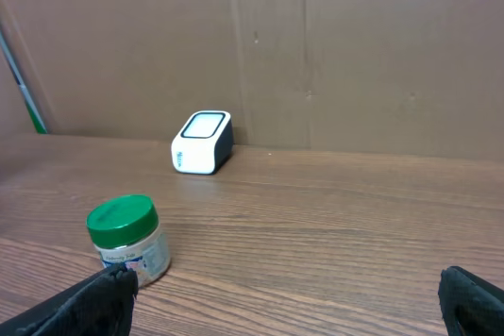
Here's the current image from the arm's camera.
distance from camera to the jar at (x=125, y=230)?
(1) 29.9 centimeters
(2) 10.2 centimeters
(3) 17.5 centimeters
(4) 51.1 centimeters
1
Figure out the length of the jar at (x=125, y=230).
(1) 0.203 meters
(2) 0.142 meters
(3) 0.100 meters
3
